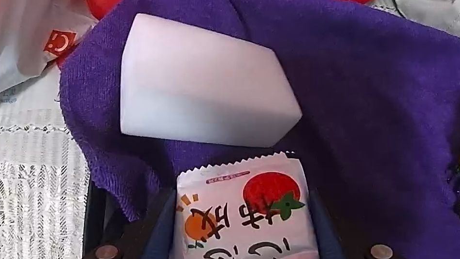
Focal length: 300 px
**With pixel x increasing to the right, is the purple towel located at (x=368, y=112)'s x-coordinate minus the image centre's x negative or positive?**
Positive

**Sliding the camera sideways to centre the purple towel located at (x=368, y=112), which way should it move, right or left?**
Right

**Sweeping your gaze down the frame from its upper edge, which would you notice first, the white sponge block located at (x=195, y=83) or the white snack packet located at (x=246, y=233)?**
The white sponge block

